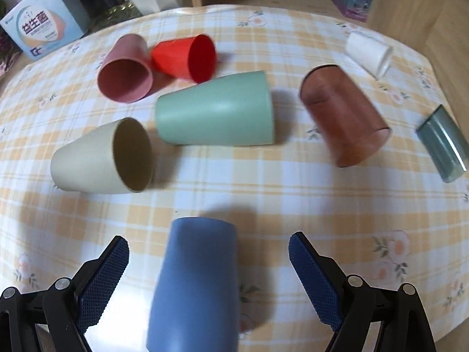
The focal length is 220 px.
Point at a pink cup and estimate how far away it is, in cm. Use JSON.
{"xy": [126, 77], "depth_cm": 26.4}
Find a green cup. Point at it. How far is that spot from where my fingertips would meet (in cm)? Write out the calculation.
Where the fingertips would meet: at (208, 241), depth ≈ 12.9 cm
Green cup: at (228, 110), depth ≈ 17.1 cm
Ahead = object depth - fingertip depth = 17.1 - 12.9 = 4.2 cm
Right of the fingertips ≈ 1.7 cm
Down from the fingertips ≈ -9.5 cm
Straight-line distance = sqrt(ahead^2 + right^2 + down^2) = sqrt(4.2^2 + 1.7^2 + (-9.5)^2) = 10.5 cm
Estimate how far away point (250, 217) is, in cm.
19.9
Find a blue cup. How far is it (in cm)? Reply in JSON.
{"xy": [193, 325], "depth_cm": 11.1}
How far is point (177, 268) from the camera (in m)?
0.135
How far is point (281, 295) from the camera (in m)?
0.170
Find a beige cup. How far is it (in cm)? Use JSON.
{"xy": [110, 159], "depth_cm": 16.0}
